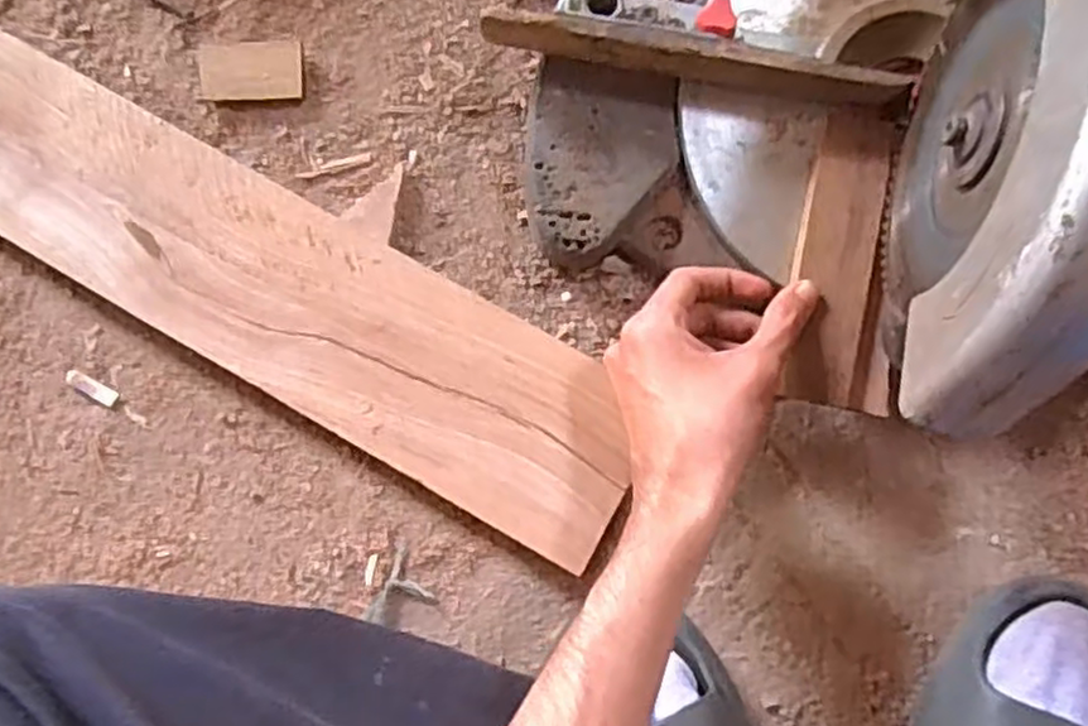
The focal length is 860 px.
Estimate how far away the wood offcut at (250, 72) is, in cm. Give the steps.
Edge pixels: (198, 73), (303, 69)
Actual size ≈ 6.3 cm
Size in the image = √((303 - 198)² + (73 - 69)²) = 105 px
Distance = focal length · actual size / size in the image = 860 · 6.3 / 105 = 51.6 cm
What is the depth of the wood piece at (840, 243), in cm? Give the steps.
Edge pixels: (857, 109), (834, 407)
Actual size ≈ 15.4 cm
Size in the image = √((857 - 834)² + (407 - 109)²) = 299 px
Distance = focal length · actual size / size in the image = 860 · 15.4 / 299 = 44.3 cm
